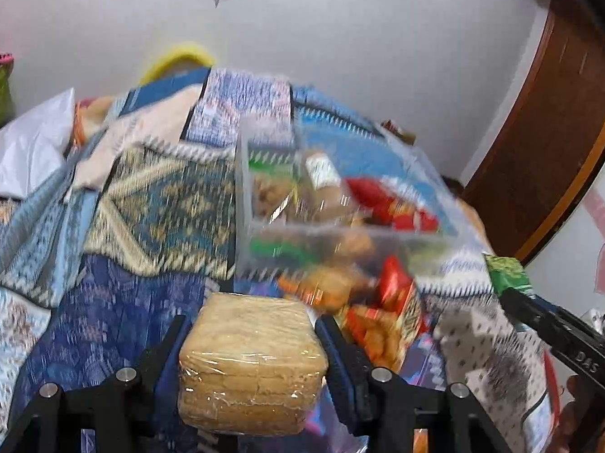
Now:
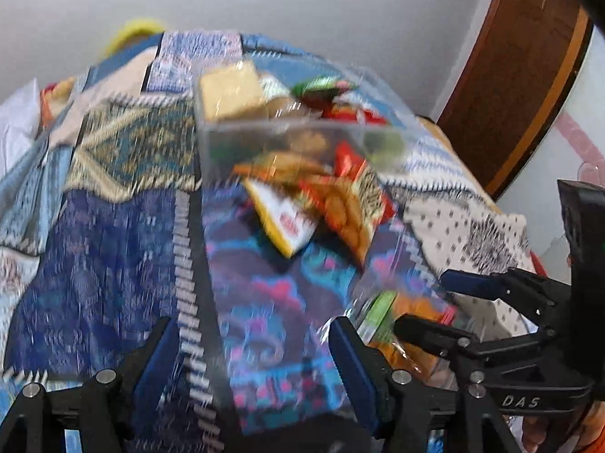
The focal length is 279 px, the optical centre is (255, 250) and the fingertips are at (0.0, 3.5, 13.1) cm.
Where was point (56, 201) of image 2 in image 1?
[75, 256]
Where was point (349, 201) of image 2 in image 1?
[390, 337]
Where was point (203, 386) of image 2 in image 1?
out of view
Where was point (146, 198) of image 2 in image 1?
[173, 282]
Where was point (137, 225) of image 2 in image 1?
[160, 312]
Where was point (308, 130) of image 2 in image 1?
[357, 233]
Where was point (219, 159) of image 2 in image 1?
[258, 255]
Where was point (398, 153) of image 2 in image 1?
[439, 253]
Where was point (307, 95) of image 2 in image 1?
[361, 192]
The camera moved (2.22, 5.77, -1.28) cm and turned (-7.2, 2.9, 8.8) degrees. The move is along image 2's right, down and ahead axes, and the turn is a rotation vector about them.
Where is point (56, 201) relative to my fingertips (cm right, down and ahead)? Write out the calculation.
In image 1: (75, 256)
Lens distortion: too large to triangulate
Depth by eye ≈ 24.4 cm
Right of the camera ≈ -21.6 cm
Down from the camera ≈ -5.3 cm
Offset = (right, down, depth) − fingertips = (-21.6, -5.3, 24.4) − (0.0, 3.5, 13.1) = (-21.6, -8.8, 11.3) cm
If I closed now, would that point be between the fingertips? no
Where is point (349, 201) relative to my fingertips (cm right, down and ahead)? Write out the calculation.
In image 1: (390, 337)
Lens distortion: too large to triangulate
Depth by eye ≈ 18.9 cm
Right of the camera ≈ 6.7 cm
Down from the camera ≈ -3.5 cm
Offset = (right, down, depth) − fingertips = (6.7, -3.5, 18.9) − (0.0, 3.5, 13.1) = (6.7, -7.0, 5.8) cm
If I closed now, would that point be between the fingertips? no
